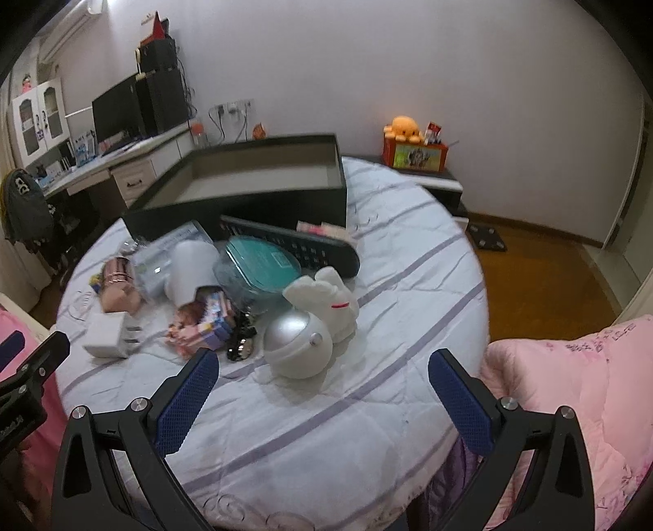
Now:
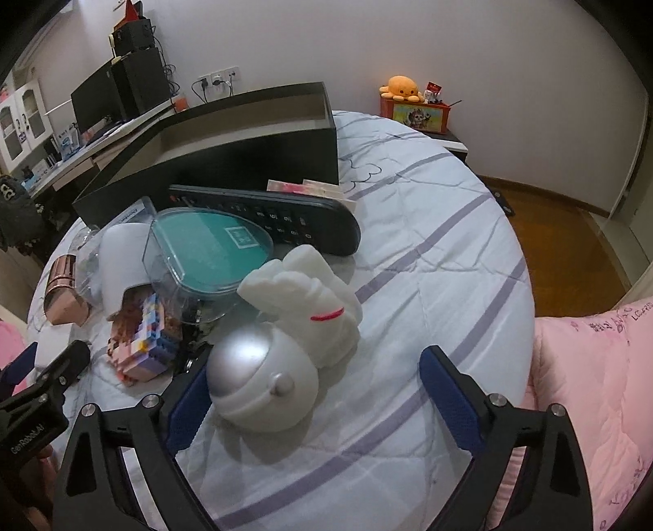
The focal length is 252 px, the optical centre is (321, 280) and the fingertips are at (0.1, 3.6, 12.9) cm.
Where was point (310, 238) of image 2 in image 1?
[327, 265]
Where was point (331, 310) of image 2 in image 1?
[344, 302]
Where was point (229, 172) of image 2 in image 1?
[265, 210]
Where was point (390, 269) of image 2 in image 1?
[379, 288]
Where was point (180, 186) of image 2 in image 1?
[230, 218]
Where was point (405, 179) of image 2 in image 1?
[395, 224]
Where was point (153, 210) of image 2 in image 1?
[204, 232]
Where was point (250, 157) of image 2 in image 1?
[281, 201]
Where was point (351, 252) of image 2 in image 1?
[353, 276]
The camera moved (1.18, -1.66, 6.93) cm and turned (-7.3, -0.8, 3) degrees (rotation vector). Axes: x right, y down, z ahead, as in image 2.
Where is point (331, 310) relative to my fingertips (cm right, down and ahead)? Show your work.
Same point in image 1: (344, 302)
Lens distortion: small
Corrected for the turn = (344, 302) rotated by (7.3, 0.8, -3) degrees = (348, 269)
Parallax in y = 269 - 310 = -41 px
Pixels from centre = 269 - 280 = -11 px
Depth = (focal length · move down - pixels from centre · move ahead) / parallax = (252 · (-1.66) - (-11) · 6.93) / (-41) = (-418.32 - (-76.23)) / (-41) = -342.09 / (-41) = 8.3 cm
Right of the camera = (x - centre x) · depth / focal length = (331 - 321) · 8.3 / 252 = 0.3 cm
Down from the camera = (y - centre y) · depth / focal length = (310 - 280) · 8.3 / 252 = 1.0 cm
From the fingertips = (right, down, depth) - fingertips = (0.3, 1.0, 8.3) - (0.1, 3.6, 12.9) = (0.2, -2.6, -4.6) cm
Between the fingers? no
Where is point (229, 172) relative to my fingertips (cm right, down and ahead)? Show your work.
Same point in image 1: (265, 210)
Lens distortion: too large to triangulate
Depth ≈ 16.7 cm
Right of the camera ≈ -6.9 cm
Down from the camera ≈ -8.1 cm
From the fingertips = (right, down, depth) - fingertips = (-6.9, -8.1, 16.7) - (0.1, 3.6, 12.9) = (-7.0, -11.7, 3.8) cm
Between the fingers? no
